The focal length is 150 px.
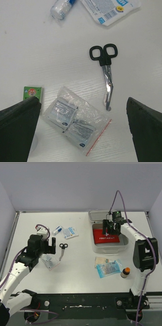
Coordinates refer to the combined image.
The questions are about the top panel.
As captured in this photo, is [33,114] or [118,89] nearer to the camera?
[33,114]

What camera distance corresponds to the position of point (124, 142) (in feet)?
0.960

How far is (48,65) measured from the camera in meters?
0.326

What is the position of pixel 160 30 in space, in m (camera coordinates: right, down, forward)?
(0.185, -0.118, 0.332)

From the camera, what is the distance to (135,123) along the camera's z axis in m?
0.115

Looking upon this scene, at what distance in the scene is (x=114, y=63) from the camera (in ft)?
1.055

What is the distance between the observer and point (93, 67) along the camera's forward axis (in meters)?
0.321

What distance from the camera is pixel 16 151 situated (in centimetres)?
10.2

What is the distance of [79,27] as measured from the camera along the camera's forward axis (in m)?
0.339

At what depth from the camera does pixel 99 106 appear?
30.7 centimetres

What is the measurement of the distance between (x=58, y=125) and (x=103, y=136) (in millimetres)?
95

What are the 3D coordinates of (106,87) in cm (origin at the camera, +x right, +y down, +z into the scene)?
(5.5, 1.5, 31.2)

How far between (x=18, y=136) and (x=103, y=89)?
8.96 inches

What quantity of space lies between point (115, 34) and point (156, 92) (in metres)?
0.156

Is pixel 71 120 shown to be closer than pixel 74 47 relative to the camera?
Yes

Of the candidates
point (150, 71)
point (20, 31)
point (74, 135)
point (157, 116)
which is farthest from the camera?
point (20, 31)

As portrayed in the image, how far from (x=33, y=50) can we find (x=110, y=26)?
183 mm
